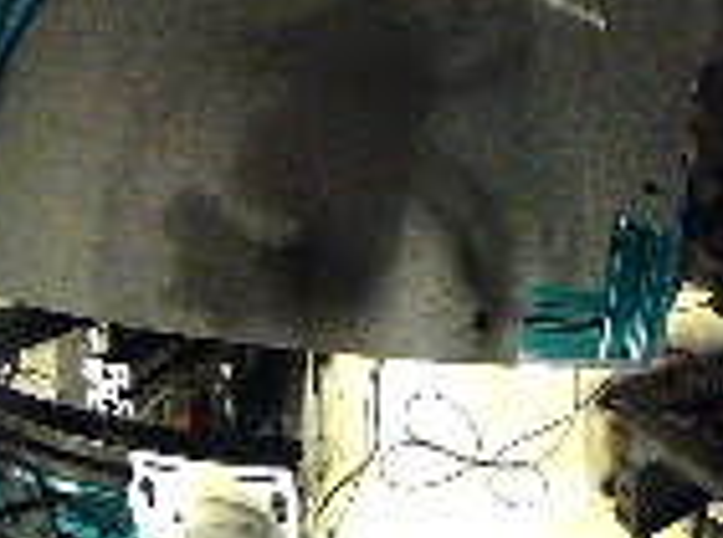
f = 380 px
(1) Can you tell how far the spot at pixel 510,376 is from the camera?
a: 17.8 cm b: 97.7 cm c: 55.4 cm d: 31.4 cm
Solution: b
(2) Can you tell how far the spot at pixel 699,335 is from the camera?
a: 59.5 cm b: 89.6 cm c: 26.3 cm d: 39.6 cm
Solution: b
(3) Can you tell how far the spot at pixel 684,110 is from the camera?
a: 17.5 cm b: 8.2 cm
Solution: a
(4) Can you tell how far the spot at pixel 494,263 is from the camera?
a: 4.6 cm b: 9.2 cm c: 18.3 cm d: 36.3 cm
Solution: c
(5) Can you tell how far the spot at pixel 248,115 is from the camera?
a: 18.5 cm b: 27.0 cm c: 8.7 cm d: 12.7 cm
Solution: a
